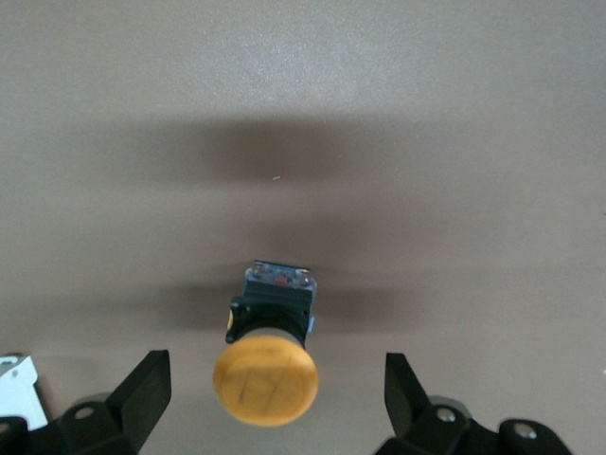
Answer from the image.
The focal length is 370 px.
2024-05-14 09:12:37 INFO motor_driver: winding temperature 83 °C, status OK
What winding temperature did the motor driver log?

83 °C

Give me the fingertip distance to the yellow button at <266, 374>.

3.5 centimeters

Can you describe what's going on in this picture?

A gripper's two dark fingers reach in from the bottom edge over a plain greyish surface. Between them is a push-button-like part with a round cap and a dark body, and soft shadows fall across the surface. Part of a white object also shows at the lower left.

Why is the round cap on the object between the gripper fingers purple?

It isn't purple; it's yellow-orange.

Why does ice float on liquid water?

Water expands as it freezes, so ice is less dense than liquid water.

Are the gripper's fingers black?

Yes, they're black.

